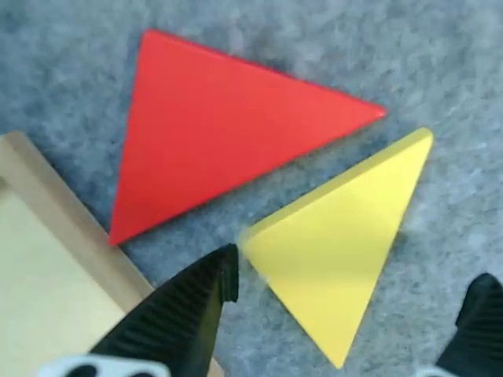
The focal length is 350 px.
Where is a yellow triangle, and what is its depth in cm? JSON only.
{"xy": [342, 243], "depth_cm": 11.2}
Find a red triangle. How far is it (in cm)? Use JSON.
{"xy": [213, 129], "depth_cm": 9.9}
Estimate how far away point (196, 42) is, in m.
0.099
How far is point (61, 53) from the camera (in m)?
0.101
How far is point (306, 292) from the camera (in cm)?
12.0
